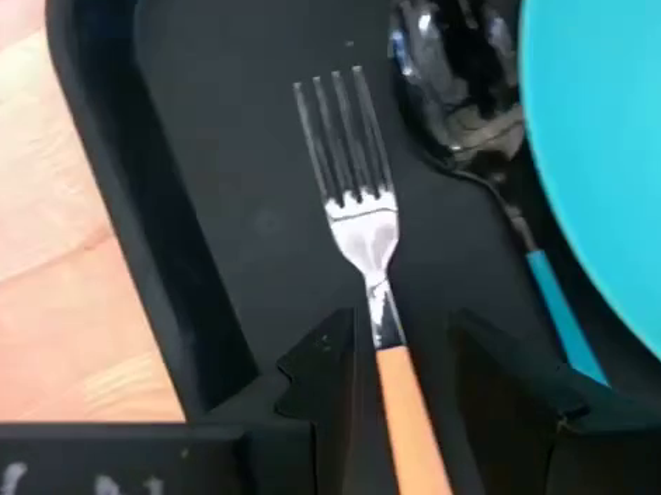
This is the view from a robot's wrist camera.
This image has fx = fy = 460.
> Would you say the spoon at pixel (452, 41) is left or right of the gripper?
right
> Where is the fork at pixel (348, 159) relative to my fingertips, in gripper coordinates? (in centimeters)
left by 1.4, up by 3.0 and forward by 6.9
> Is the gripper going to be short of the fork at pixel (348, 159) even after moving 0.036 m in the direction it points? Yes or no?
Yes.
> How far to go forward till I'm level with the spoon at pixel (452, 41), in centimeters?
6.2
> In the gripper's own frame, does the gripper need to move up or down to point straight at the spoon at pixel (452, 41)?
up
